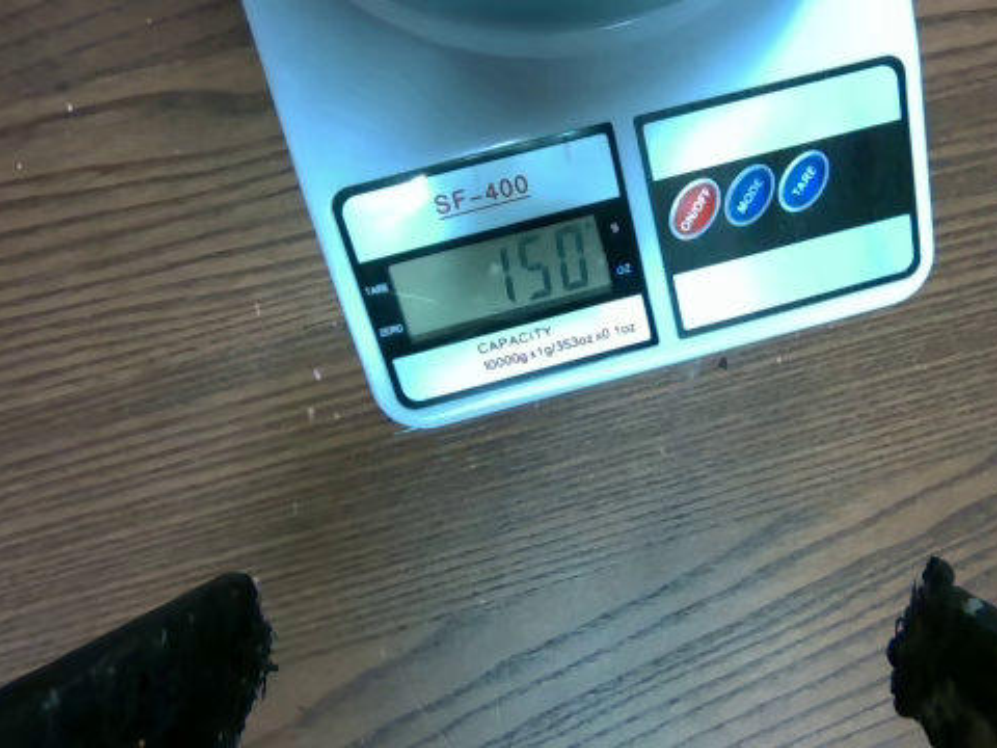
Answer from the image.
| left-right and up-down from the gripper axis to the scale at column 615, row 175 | Right: 0 cm, then up: 4 cm |
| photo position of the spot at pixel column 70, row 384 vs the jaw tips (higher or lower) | Higher |
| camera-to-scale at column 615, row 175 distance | 16 cm |
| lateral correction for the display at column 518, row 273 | Left |
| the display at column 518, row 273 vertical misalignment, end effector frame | Up: 2 cm |
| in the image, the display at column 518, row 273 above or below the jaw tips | Above |
